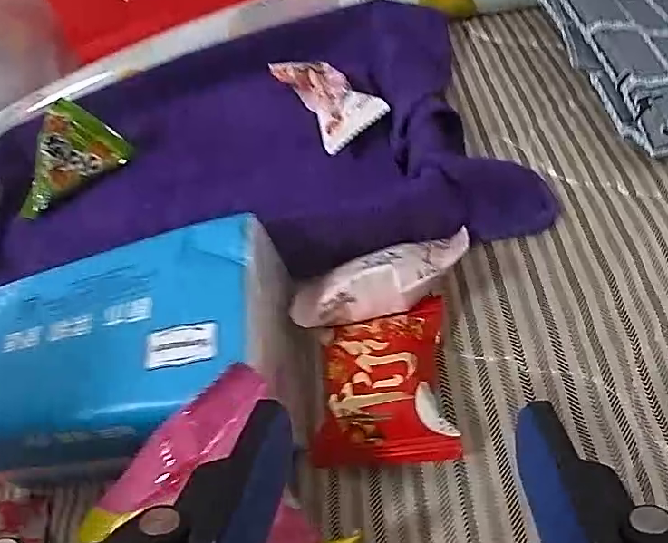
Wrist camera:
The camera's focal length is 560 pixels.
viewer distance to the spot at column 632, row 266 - 22.0 cm
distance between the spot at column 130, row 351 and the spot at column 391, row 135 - 17.2 cm
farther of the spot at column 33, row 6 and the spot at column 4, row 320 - The spot at column 33, row 6
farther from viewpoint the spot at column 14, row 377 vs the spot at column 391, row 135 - The spot at column 391, row 135
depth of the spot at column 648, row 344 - 19.6 cm
